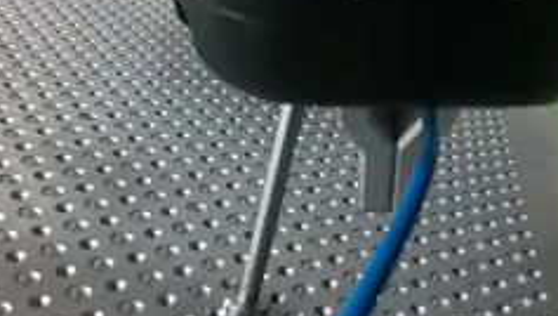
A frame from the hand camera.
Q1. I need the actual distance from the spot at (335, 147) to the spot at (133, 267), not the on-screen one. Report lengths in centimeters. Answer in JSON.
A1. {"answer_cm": 18.0}

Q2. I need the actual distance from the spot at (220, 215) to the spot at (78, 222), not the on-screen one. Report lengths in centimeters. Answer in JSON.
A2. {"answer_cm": 6.3}

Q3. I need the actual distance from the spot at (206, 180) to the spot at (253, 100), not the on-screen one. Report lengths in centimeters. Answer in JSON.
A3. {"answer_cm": 12.0}

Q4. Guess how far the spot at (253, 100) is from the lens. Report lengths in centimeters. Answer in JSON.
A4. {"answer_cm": 47.8}

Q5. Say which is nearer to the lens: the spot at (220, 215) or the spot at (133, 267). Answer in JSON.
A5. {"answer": "spot at (133, 267)"}

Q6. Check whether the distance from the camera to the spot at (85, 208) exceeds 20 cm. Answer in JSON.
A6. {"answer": true}

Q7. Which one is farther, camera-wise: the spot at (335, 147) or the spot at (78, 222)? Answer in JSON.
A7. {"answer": "spot at (335, 147)"}

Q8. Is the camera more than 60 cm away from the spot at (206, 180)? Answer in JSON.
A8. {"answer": false}

